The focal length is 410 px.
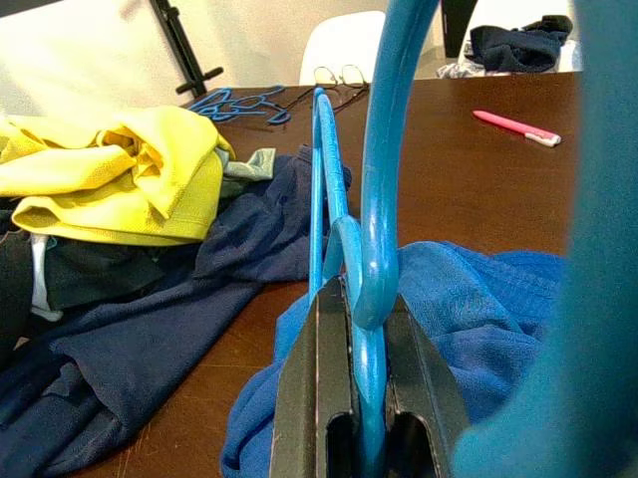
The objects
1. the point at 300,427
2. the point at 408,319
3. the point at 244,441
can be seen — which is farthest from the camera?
the point at 244,441

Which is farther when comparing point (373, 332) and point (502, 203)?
point (502, 203)

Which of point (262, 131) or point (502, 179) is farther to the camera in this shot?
point (262, 131)

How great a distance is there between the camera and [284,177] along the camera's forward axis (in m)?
0.374

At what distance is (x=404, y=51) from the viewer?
0.207ft

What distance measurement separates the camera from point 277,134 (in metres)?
0.633

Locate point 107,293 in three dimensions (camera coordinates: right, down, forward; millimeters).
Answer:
(-150, 42, 289)

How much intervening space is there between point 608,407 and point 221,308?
27.6 cm

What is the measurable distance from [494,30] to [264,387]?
88.1 cm

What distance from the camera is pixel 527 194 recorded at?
0.326 meters

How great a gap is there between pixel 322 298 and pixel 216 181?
0.275m

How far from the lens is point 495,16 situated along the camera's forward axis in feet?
2.951

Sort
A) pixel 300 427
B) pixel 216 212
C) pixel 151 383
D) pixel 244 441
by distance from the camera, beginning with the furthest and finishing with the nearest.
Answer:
pixel 216 212
pixel 151 383
pixel 244 441
pixel 300 427

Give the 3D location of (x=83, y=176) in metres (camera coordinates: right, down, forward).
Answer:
(-0.169, -0.042, 0.291)

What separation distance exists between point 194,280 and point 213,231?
4.3 cm

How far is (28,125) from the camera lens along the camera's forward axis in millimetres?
347

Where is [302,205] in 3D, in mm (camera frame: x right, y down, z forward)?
(-12, -25, 347)

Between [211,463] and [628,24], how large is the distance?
0.817ft

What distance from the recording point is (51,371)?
26.5 cm

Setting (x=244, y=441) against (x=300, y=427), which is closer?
(x=300, y=427)

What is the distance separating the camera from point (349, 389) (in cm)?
6.9

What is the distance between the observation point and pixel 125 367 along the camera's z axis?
266 millimetres

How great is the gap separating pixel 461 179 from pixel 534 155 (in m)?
0.070
